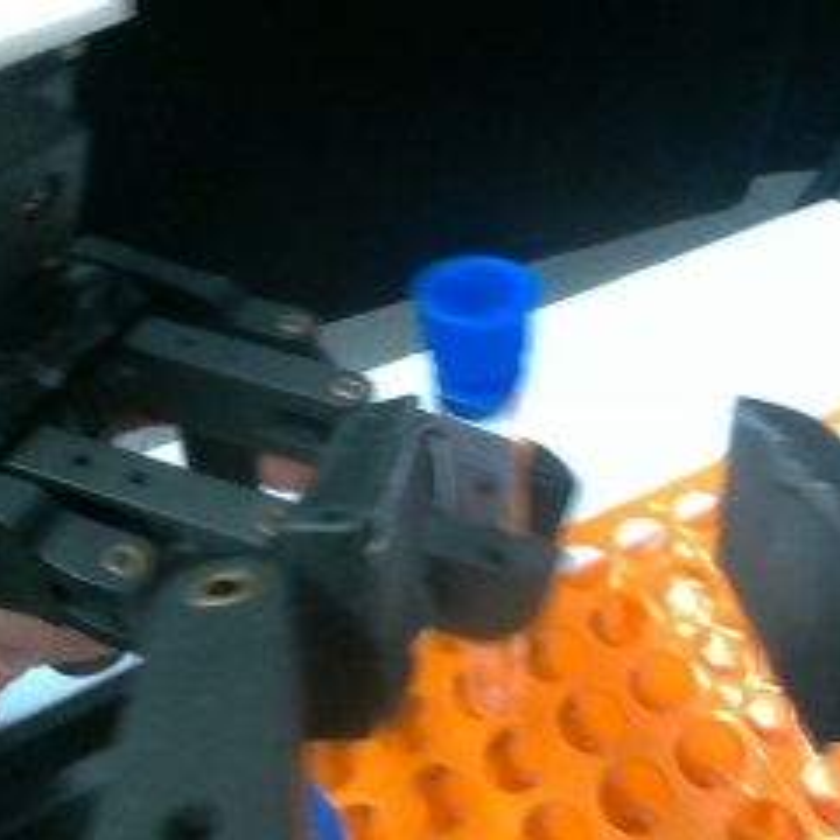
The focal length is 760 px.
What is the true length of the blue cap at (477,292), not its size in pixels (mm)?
23 mm
